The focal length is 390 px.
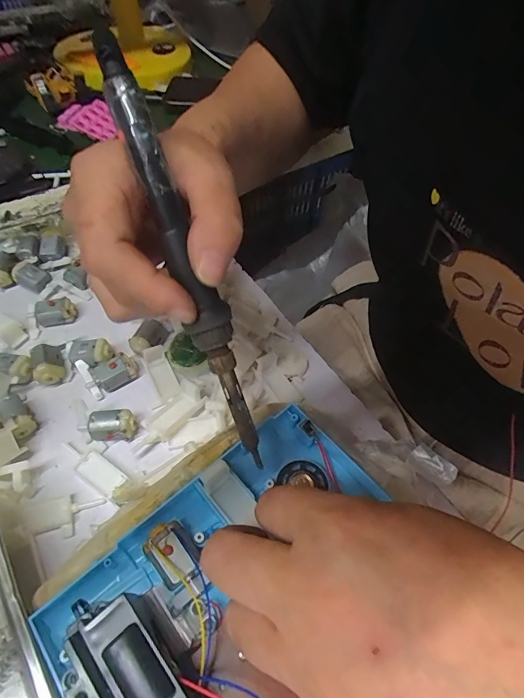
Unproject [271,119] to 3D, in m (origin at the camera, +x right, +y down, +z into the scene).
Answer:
(0.007, -0.172, 0.293)

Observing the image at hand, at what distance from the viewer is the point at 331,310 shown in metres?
0.42

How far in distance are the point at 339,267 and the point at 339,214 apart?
5.48 inches

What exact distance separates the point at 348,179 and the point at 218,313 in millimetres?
767

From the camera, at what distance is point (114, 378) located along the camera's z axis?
0.28 metres

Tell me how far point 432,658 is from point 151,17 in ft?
2.77

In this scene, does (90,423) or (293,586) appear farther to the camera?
(90,423)

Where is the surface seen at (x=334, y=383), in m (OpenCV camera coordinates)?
(0.054, 0.026, 0.295)

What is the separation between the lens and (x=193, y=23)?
698mm

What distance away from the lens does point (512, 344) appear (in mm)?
202

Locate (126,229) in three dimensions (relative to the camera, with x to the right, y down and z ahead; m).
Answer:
(-0.053, -0.047, 0.153)

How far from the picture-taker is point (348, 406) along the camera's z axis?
0.28m

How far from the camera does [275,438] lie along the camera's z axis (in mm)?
236

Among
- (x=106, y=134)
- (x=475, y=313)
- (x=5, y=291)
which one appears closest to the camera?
(x=475, y=313)

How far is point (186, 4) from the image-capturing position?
69.2 cm

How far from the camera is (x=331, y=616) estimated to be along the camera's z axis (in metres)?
0.12

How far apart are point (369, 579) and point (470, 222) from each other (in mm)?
152

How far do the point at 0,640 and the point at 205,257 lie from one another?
0.21 meters

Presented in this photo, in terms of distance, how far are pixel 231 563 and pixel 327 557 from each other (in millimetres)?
38

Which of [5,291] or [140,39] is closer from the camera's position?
[5,291]

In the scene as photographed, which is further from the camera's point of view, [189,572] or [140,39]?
[140,39]

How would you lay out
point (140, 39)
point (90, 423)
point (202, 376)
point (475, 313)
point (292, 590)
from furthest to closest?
point (140, 39)
point (202, 376)
point (90, 423)
point (475, 313)
point (292, 590)

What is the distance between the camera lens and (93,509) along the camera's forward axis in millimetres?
237
